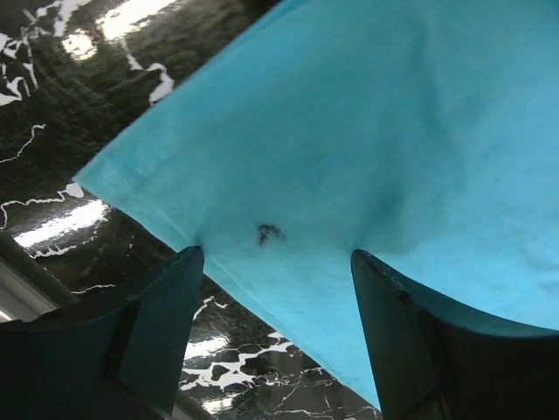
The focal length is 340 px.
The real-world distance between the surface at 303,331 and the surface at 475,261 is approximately 3.7 inches.
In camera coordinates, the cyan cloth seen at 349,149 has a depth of 5.1 inches.
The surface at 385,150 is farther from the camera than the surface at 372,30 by 0.9 inches.
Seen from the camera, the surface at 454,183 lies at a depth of 5.4 inches.
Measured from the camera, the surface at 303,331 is 7.4 inches away.
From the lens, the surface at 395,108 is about 4.7 inches away.
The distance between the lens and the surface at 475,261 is 6.3 inches.
